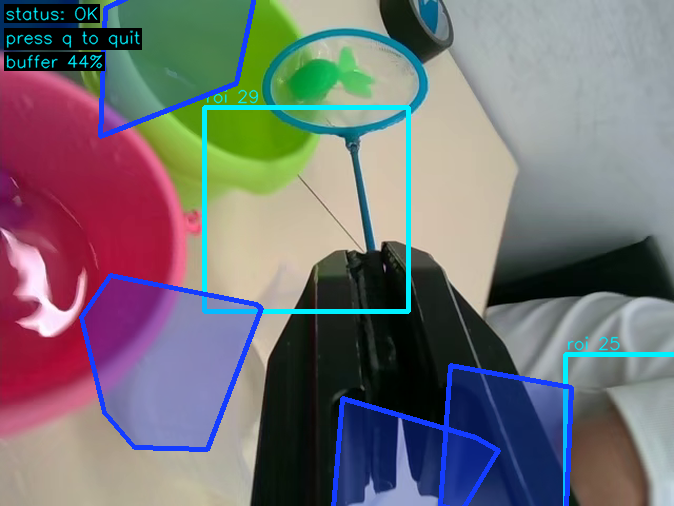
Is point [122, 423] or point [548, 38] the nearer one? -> Point [122, 423].
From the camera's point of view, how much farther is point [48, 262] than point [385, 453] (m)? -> 0.108 m.
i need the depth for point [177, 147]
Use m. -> 0.164 m.
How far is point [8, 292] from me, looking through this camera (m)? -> 0.164 m.
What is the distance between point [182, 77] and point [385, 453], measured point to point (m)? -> 0.243 m.
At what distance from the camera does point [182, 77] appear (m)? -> 0.243 m.
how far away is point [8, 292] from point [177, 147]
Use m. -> 0.091 m.
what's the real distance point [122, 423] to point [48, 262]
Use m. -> 0.081 m.
